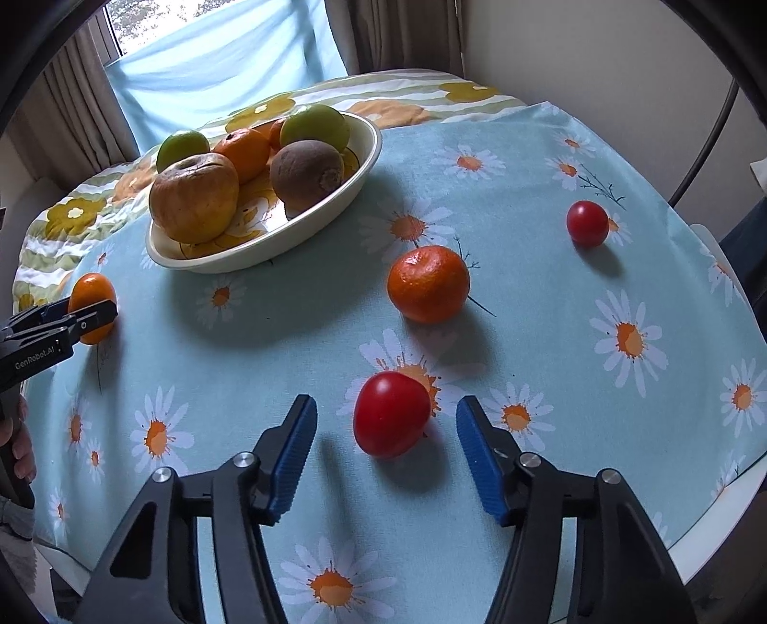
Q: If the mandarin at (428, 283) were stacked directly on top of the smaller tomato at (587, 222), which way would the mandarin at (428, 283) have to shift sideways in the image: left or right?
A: right
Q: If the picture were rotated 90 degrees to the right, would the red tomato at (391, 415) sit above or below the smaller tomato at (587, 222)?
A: above
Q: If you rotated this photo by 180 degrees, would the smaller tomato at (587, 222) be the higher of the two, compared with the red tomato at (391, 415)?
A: no
